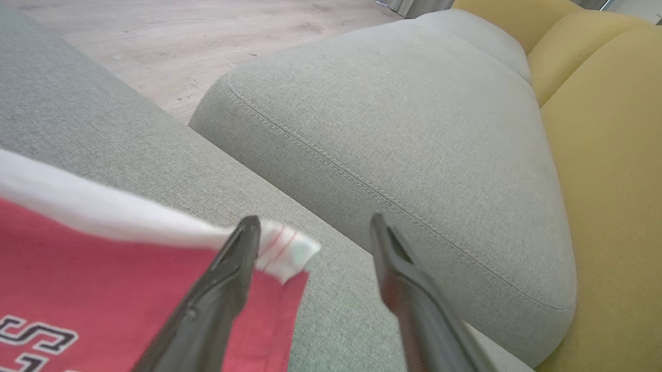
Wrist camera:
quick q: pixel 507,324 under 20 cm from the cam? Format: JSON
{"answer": false}
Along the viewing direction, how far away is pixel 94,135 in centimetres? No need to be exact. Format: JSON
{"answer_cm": 19}
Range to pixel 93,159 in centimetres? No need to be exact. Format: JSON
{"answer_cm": 18}
